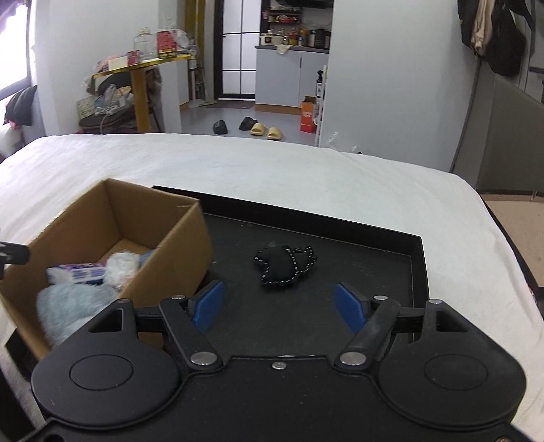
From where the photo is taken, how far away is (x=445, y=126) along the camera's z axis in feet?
4.034

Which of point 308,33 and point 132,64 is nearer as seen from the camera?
point 132,64

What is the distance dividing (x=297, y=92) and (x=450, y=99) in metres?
1.632

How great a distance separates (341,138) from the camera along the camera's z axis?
143.8 centimetres

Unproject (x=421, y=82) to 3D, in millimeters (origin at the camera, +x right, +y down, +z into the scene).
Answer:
(825, -826, 1129)

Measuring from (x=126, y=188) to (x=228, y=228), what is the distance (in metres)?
0.151

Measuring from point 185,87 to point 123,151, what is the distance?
2538 mm

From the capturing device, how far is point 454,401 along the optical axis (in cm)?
3.5

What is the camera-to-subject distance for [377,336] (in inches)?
2.59

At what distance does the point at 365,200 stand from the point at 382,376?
42.0cm

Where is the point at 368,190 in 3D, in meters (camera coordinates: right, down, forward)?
(0.172, -0.067, 0.467)

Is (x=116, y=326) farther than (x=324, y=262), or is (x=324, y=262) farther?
(x=324, y=262)

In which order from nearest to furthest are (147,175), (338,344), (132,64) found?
(338,344), (147,175), (132,64)

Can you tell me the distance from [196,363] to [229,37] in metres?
3.452

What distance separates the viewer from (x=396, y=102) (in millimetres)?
1249

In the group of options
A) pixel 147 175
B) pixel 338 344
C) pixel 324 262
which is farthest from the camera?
pixel 147 175

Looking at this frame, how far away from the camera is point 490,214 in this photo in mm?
409

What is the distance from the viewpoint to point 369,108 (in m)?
1.322

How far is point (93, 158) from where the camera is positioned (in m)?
0.584

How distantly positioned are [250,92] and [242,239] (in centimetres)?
308.1

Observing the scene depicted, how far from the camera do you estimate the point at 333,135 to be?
1.379m

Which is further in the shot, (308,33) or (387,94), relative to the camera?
(308,33)

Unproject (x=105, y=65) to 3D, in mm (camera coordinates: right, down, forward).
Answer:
(-810, -749, 798)
